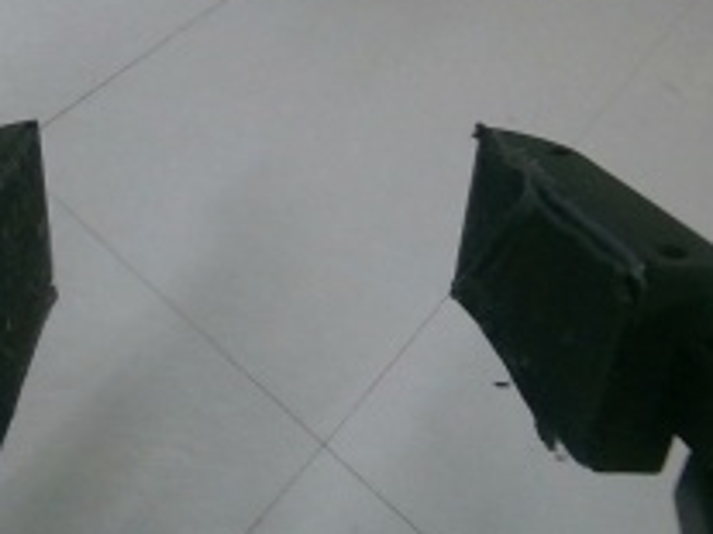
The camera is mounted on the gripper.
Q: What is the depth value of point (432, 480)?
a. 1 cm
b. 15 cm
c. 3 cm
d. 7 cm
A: b
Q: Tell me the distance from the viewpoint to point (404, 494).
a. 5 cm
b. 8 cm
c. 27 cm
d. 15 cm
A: d
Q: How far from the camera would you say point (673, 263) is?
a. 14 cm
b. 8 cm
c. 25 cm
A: b
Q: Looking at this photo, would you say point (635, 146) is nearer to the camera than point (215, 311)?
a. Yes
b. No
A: b
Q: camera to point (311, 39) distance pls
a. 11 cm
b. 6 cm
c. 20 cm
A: c
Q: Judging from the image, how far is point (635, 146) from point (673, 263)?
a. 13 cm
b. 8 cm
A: a
